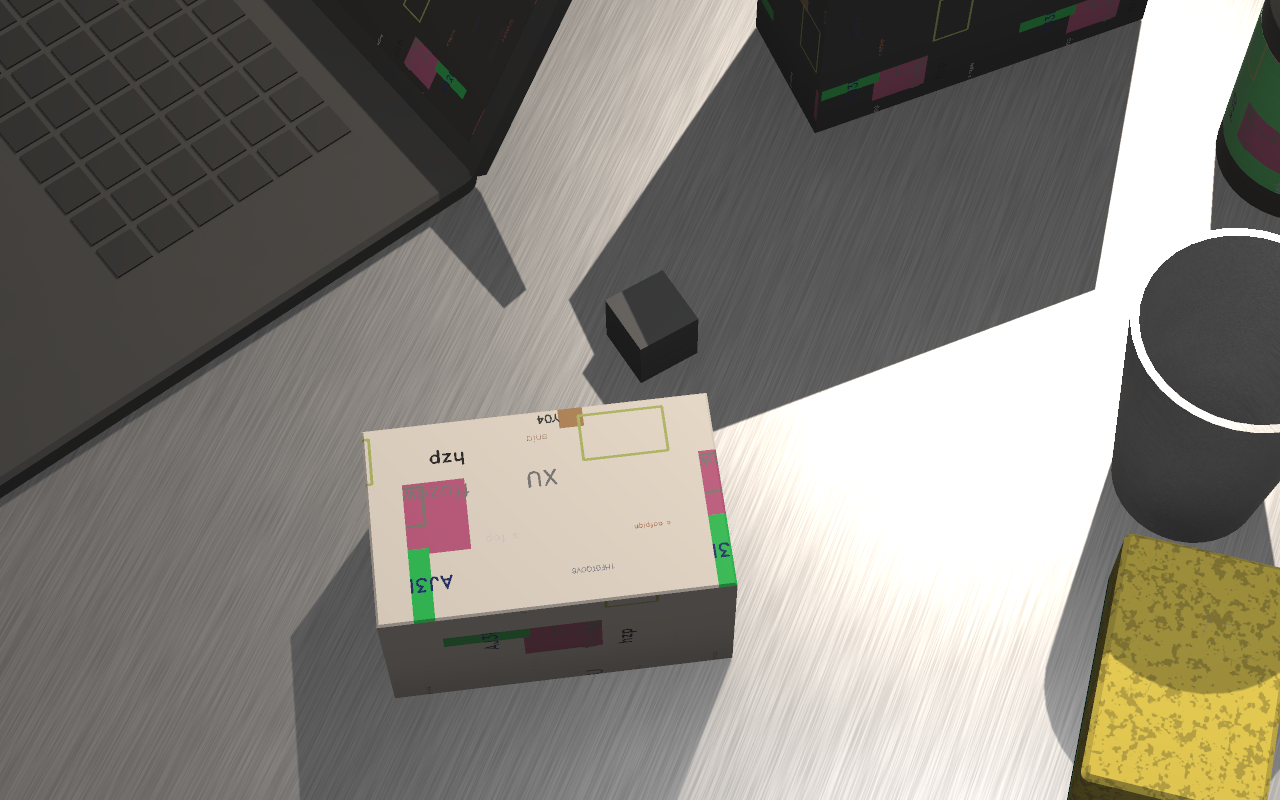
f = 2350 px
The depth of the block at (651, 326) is 88.9 cm.
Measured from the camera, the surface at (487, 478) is 81.4 cm away.
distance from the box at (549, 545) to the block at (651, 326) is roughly 12.2 cm
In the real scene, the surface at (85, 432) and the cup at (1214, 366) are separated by 42.3 cm, point to point.
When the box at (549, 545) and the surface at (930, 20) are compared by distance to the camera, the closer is the box at (549, 545).
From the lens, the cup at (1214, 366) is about 86.9 cm away.
